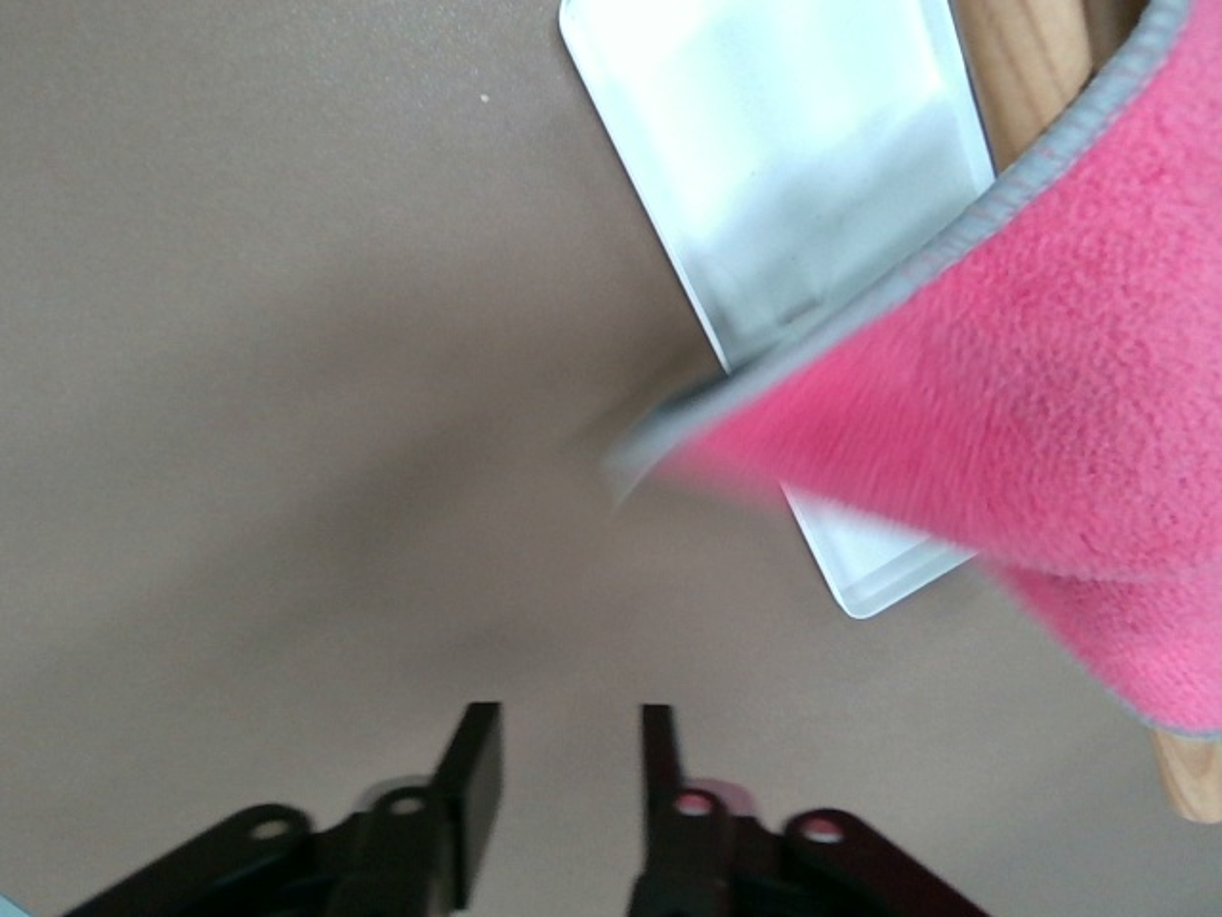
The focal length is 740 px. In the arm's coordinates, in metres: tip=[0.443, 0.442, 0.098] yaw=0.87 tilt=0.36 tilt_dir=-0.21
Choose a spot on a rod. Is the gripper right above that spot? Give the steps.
Rod: pixel (1022, 65)
Spot straight below the gripper: (534, 533)
Offset right in the picture ≈ 0.067 m
Offset up in the picture ≈ 0.132 m
Picture right, in the arm's axes = (cos(yaw), sin(yaw)) = (cos(0.87), sin(0.87)) = (0.645, 0.764)
Picture up, in the arm's axes = (-sin(yaw), cos(yaw)) = (-0.764, 0.645)
Move = offset right × picture right + offset up × picture up = 0.067 × (0.645, 0.764) + 0.132 × (-0.764, 0.645) = (-0.058, 0.136) m
Goal = tip + move = (0.443, 0.442) + (-0.058, 0.136) = (0.385, 0.578) m
Distance to move = √((-0.058)² + 0.136²) = 0.148 m
Lined up (within 0.02 m)? 0.148 ≥ 0.02, so no
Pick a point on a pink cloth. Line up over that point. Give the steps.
Pink cloth: pixel (1070, 402)
Spot straight below the gripper: (534, 533)
Offset right in the picture ≈ 0.086 m
Offset up in the picture ≈ 0.082 m
Picture right, in the arm's axes = (cos(yaw), sin(yaw)) = (cos(0.87), sin(0.87)) = (0.645, 0.764)
Picture up, in the arm's axes = (-sin(yaw), cos(yaw)) = (-0.764, 0.645)
Move = offset right × picture right + offset up × picture up = 0.086 × (0.645, 0.764) + 0.082 × (-0.764, 0.645) = (-0.007, 0.119) m
Goal = tip + move = (0.443, 0.442) + (-0.007, 0.119) = (0.436, 0.561) m
Distance to move = √((-0.007)² + 0.119²) = 0.119 m
Lined up before the move (within 0.02 m)? 0.119 ≥ 0.02, so no
